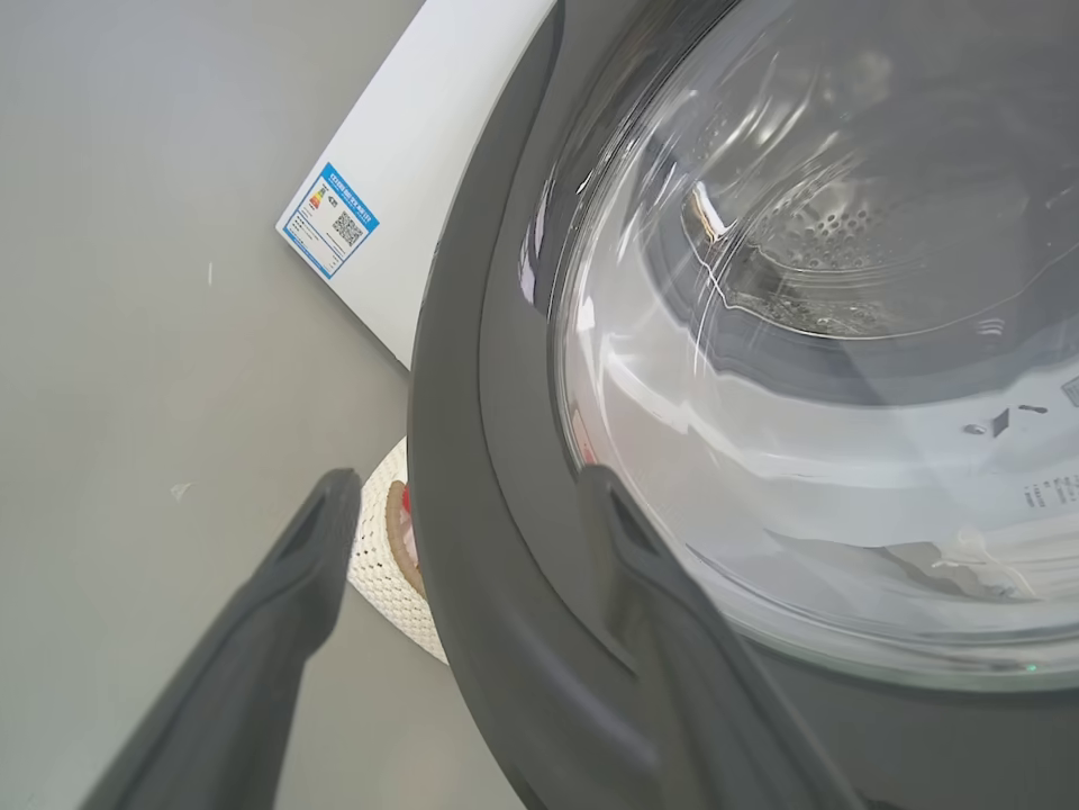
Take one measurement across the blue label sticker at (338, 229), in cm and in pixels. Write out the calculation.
True span: about 7.2 cm
Edge pixels: (303, 200), (358, 246)
Span in the image = sqrt((358 - 303)^2 + (246 - 200)^2) = 72 px
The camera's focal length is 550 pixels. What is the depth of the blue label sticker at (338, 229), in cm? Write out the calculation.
Distance = focal length * true span / span in the image = 550 * 7.2 / 72 = 55.0 cm
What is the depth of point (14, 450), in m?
0.408
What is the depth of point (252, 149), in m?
0.626
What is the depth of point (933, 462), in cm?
45.4
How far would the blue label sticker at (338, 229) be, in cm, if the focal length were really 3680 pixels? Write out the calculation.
Distance = focal length * true span / span in the image = 3680 * 7.2 / 72 = 368.0 cm
